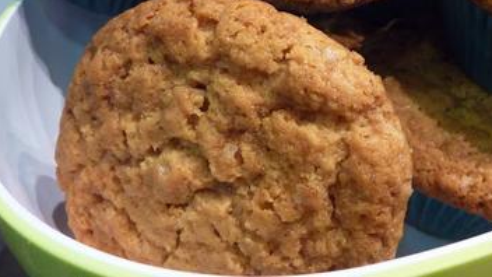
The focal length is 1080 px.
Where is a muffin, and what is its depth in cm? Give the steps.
Position in the image: (229, 141)
Endpoints: (67, 102), (408, 186)
Size in pixels = √((408 - 67)² + (186 - 102)²) = 351 px
Actual size ≈ 7.7 cm
Depth = focal length · actual size / size in pixels = 1080 · 7.7 / 351 = 23.7 cm
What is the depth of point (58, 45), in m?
0.323
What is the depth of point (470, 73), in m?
0.302
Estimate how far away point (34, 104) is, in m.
0.305
